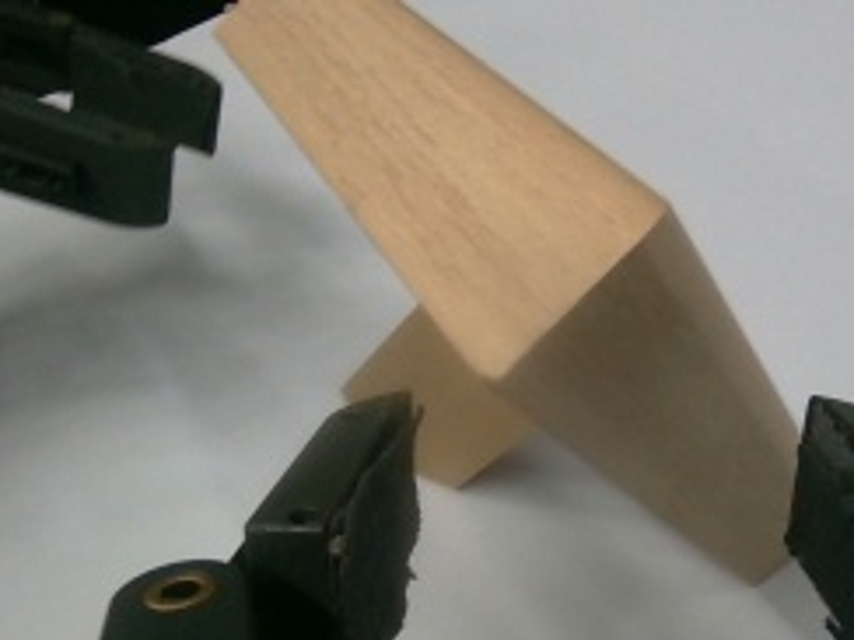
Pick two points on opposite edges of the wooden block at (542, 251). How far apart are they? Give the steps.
Actual size: about 2.8 cm
Endpoints: (450, 343), (621, 173)
Size in the image = sqrt((621 - 450)^2 + (343 - 173)^2) = 241 px
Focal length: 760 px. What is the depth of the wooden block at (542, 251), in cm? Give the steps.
Distance = focal length * actual size / size in the image = 760 * 2.8 / 241 = 8.8 cm
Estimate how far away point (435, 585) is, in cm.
19.4
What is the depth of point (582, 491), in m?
0.203
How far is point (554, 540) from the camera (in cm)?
19.6
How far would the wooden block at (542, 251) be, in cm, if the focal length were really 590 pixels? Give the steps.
Distance = focal length * actual size / size in the image = 590 * 2.8 / 241 = 6.9 cm
